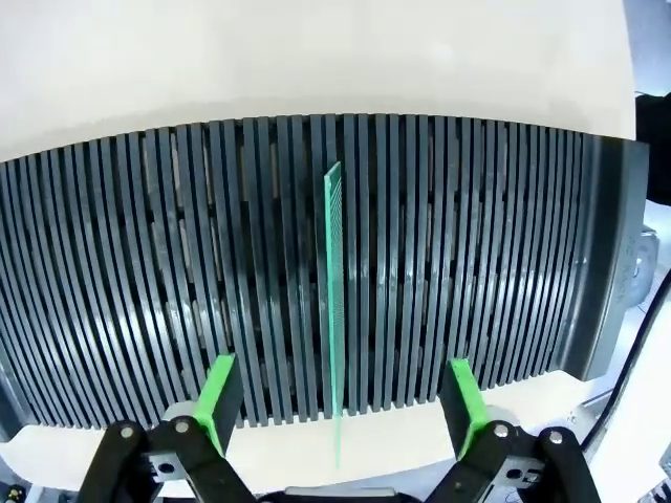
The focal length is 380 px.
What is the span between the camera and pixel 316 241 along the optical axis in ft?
0.623

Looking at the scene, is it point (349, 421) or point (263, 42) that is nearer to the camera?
point (263, 42)

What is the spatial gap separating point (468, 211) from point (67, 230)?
0.217m

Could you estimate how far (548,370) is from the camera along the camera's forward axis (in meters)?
0.249

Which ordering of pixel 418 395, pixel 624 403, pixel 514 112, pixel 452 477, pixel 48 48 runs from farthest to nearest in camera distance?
pixel 624 403, pixel 418 395, pixel 514 112, pixel 48 48, pixel 452 477

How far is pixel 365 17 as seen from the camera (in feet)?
0.572

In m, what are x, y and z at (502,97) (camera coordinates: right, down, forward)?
(0.104, -0.101, 0.201)

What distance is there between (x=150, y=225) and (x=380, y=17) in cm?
16.5

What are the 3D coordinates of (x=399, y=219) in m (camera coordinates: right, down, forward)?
(0.034, -0.021, 0.194)

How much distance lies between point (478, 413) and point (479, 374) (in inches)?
6.08

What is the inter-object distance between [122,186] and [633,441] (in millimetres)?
710

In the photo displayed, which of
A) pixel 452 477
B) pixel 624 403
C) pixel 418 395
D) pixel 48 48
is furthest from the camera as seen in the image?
pixel 624 403

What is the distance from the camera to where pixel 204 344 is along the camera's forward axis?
0.648 feet

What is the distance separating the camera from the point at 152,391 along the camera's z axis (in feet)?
0.641

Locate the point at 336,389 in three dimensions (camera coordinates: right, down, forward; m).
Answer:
(0.000, 0.075, 0.209)

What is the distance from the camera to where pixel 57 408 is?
0.188 metres

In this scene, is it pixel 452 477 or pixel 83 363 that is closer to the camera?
pixel 452 477

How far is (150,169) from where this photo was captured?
6.29 inches

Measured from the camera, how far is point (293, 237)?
7.27 inches

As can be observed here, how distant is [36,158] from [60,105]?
0.118 feet

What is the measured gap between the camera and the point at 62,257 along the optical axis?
163 mm

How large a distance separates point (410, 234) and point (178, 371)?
0.151 meters
